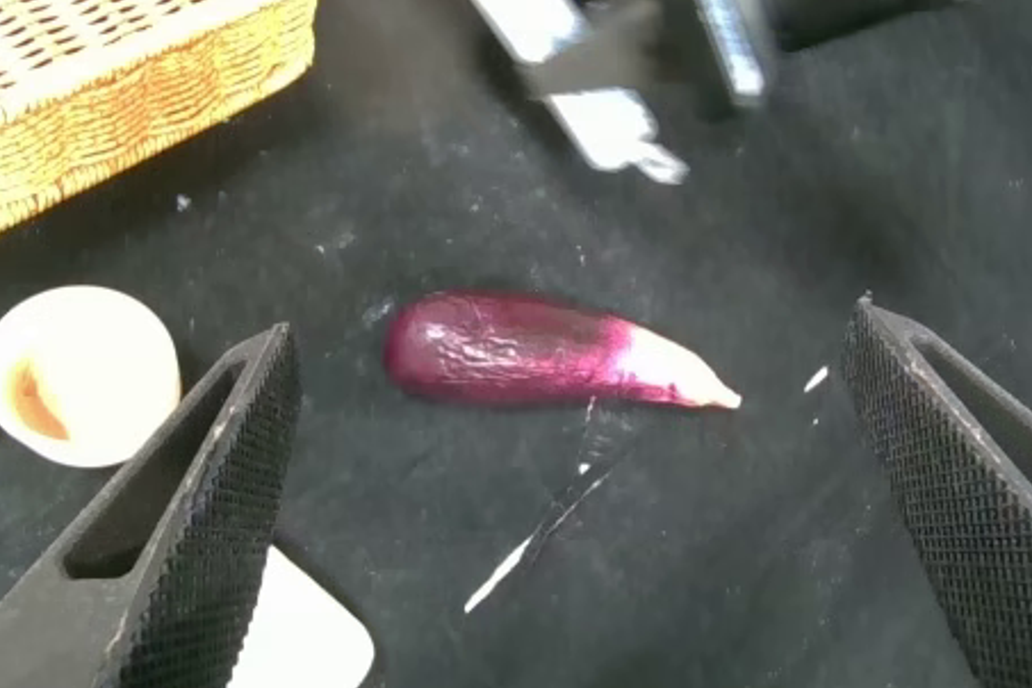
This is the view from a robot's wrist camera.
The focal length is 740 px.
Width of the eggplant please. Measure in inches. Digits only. 1.6
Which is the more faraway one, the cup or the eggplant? eggplant
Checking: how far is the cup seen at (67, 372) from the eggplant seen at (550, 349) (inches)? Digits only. 6.9
